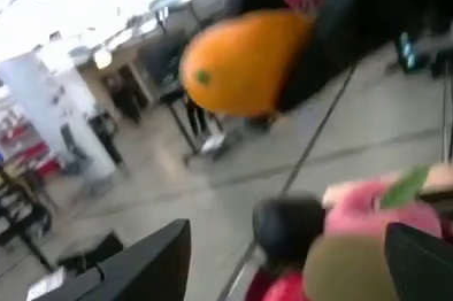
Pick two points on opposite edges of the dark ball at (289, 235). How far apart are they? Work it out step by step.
True size ~ 4.8 cm
Edges: (289, 197), (289, 263)
Apparent size = 263 - 197 = 66 px
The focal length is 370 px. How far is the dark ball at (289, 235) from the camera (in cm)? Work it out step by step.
Depth = focal length * true size / apparent size = 370 * 4.8 / 66 = 26.9 cm
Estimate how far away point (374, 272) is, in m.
0.184
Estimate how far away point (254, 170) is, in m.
3.493
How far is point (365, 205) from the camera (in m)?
0.241
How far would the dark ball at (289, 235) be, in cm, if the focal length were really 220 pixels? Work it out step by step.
Depth = focal length * true size / apparent size = 220 * 4.8 / 66 = 16.0 cm
